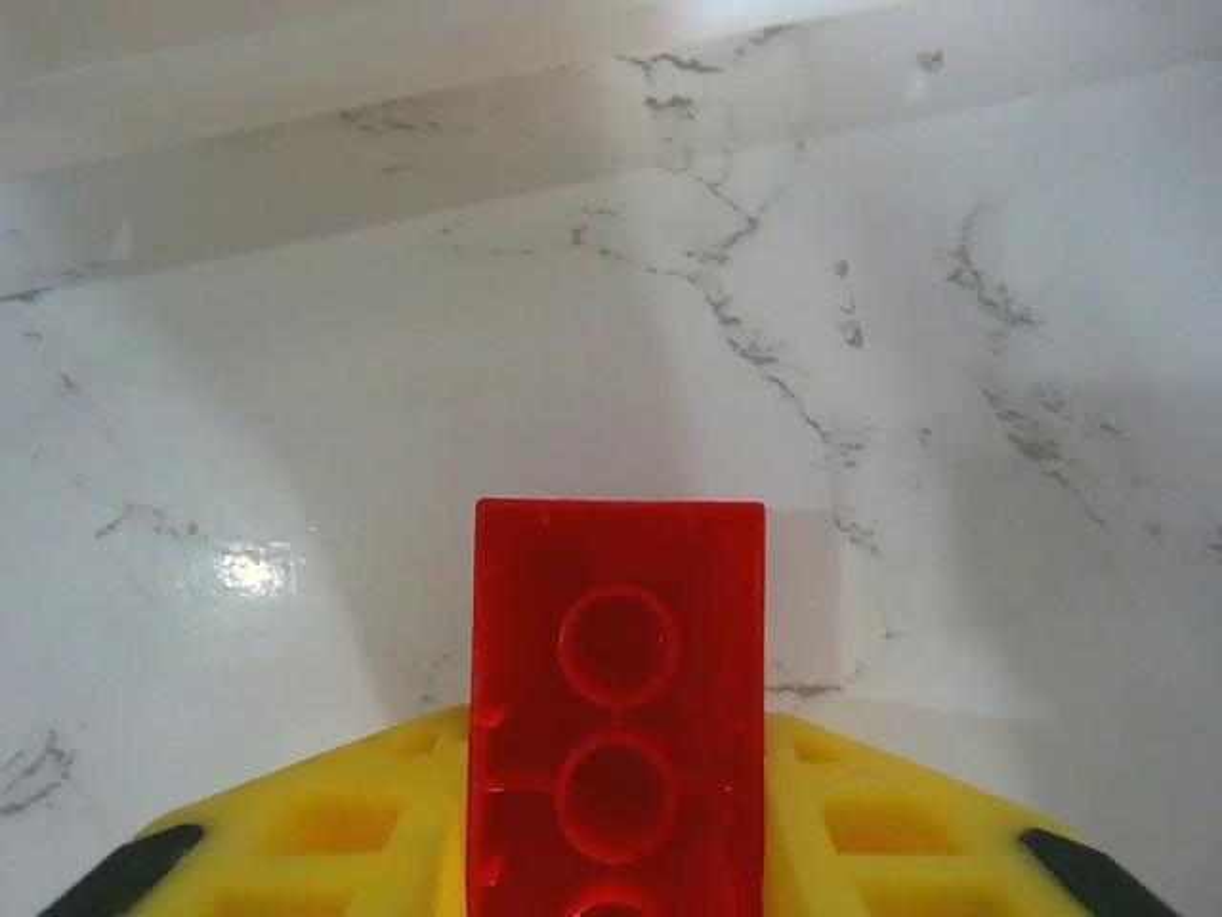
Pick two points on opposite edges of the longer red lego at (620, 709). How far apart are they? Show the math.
Real span ≈ 3.0 cm
Edges: (473, 708), (763, 710)
Apparent span = √((763 − 473)² + (710 − 708)²) = 290 px
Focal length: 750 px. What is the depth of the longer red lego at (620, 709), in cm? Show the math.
Distance = focal length × real span / apparent span = 750 × 3.0 / 290 = 7.8 cm
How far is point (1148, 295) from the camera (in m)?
0.105
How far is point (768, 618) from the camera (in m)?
0.102
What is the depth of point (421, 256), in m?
0.112
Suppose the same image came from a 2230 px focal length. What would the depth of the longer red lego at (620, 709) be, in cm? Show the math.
Distance = focal length × real span / apparent span = 2230 × 3.0 / 290 = 23.1 cm
